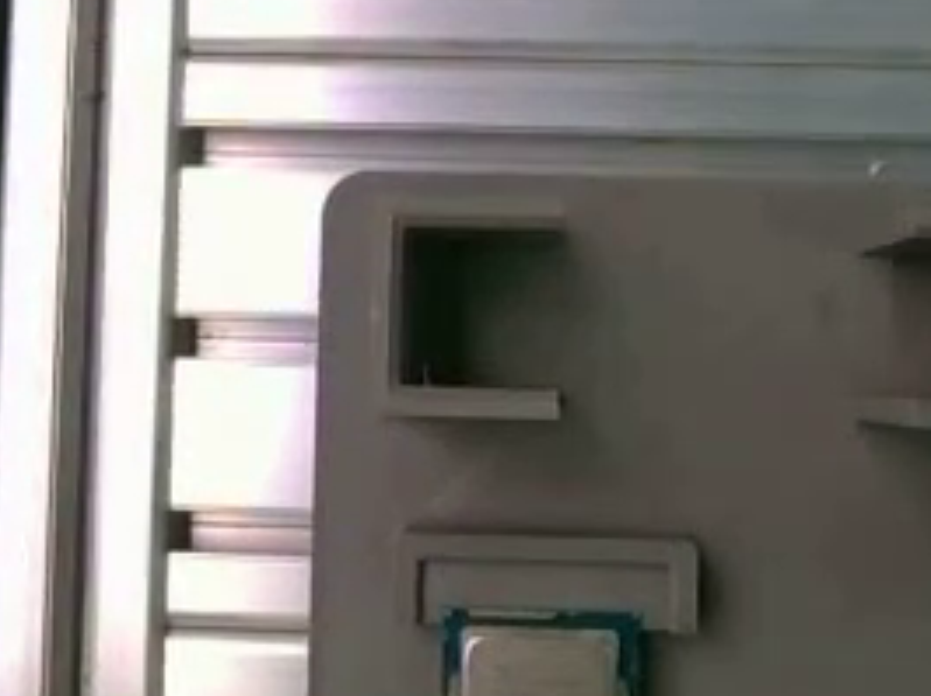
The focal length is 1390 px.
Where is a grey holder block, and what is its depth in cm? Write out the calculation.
Position in the image: (453, 568)
Endpoints: (399, 576), (693, 585)
Apparent size = √((693 − 399)² + (585 − 576)²) = 294 px
Real size ≈ 5.6 cm
Distance = focal length × real size / apparent size = 1390 × 5.6 / 294 = 26.5 cm
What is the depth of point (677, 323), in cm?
27.8
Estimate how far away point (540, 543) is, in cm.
26.5
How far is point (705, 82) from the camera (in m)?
0.288
